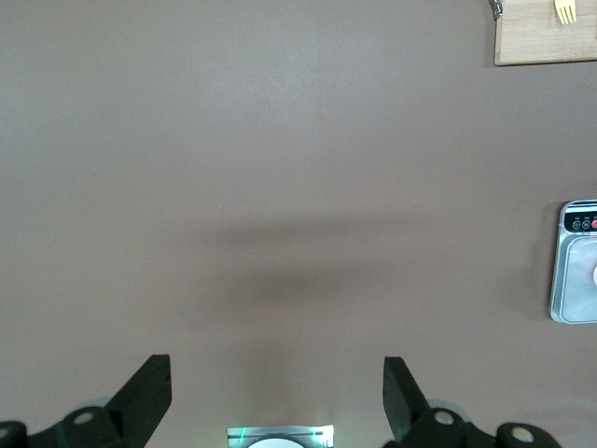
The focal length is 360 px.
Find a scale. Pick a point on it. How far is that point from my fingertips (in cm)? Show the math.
Where the fingertips would meet: pixel (278, 364), depth ≈ 16.4 cm
Scale: pixel (575, 270), depth ≈ 54.8 cm
Ahead = object depth − fingertip depth = 54.8 − 16.4 = 38.4 cm
Right of the fingertips ≈ 42.9 cm
Down from the fingertips ≈ 0.2 cm
Distance = √(ahead² + right² + down²) = √(38.4² + 42.9² + 0.2²) = 57.6 cm
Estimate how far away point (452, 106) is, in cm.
52.4
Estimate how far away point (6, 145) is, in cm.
53.4
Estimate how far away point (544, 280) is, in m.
0.588
